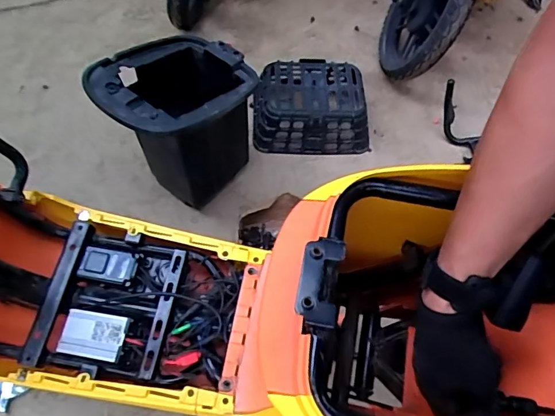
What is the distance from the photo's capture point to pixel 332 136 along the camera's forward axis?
3.890ft

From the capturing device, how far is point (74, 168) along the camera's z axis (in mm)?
1140

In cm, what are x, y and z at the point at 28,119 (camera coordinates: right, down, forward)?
(-70.0, -24.8, 127.7)

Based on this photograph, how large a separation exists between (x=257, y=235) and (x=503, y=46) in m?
1.08

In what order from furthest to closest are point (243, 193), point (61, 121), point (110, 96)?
point (61, 121), point (243, 193), point (110, 96)

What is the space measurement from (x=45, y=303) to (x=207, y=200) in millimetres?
451

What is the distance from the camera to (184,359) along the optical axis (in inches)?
25.93

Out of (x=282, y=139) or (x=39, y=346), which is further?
(x=282, y=139)

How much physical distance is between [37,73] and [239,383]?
44.65 inches

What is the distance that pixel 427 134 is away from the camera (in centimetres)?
126.7

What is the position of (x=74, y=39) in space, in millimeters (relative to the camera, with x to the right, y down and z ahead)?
(-665, -551, 1492)

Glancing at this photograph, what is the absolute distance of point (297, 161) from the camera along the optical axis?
1.20 metres

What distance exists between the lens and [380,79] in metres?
1.40

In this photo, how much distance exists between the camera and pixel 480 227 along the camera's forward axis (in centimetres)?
34.5

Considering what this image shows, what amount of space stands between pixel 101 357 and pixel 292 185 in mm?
609

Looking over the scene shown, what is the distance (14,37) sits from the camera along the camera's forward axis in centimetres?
153.7

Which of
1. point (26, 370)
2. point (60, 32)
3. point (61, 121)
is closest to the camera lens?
point (26, 370)

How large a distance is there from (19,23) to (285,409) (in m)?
1.64

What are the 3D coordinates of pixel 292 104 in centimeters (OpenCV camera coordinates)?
(4.0, -27.1, 118.9)

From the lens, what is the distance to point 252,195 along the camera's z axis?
3.691ft

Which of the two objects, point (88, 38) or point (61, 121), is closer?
point (61, 121)

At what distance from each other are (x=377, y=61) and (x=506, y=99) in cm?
118.3

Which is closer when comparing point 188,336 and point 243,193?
point 188,336
